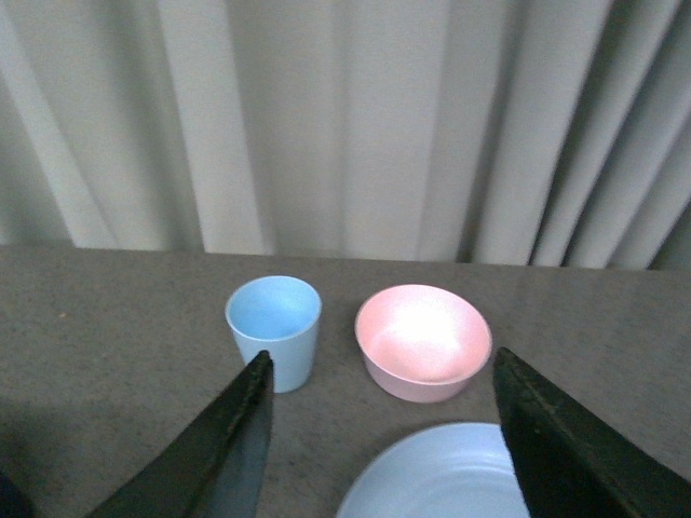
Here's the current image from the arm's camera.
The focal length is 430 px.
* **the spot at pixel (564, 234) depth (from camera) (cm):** 50.6
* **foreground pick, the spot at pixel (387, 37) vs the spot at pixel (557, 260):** spot at pixel (387, 37)
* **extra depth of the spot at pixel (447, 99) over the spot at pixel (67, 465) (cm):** 8.0
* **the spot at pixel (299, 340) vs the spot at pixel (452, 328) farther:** spot at pixel (452, 328)
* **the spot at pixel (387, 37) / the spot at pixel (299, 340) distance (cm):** 26.8
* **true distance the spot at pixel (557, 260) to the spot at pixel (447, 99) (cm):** 25.9
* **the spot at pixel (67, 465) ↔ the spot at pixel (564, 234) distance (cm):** 53.9
